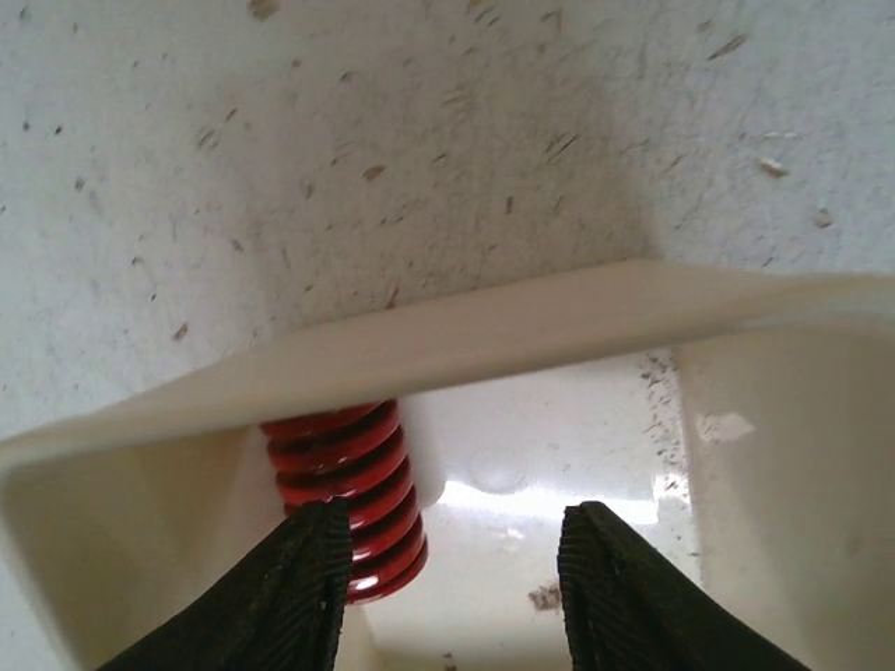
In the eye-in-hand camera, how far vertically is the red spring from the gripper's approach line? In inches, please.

0.2 in up

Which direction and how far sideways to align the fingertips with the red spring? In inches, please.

0.9 in to the left

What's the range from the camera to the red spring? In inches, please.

4.3 in

